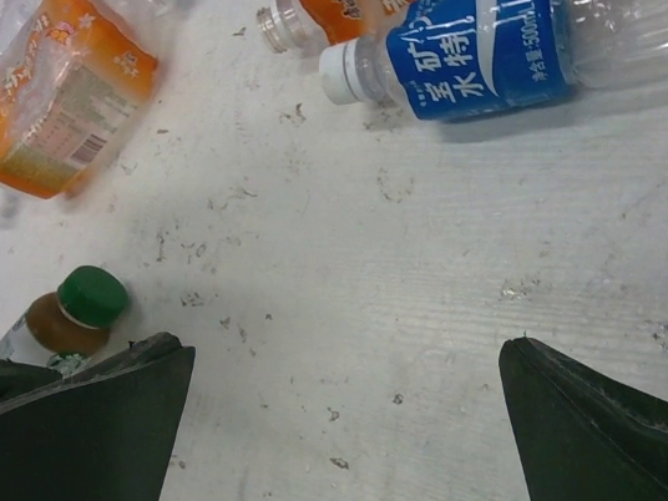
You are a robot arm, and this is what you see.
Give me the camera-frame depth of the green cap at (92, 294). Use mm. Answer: 342
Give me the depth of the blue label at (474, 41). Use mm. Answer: 218
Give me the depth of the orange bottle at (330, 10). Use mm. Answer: 295
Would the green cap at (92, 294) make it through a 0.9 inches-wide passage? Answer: No
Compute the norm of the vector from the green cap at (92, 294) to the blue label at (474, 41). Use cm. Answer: 27.0
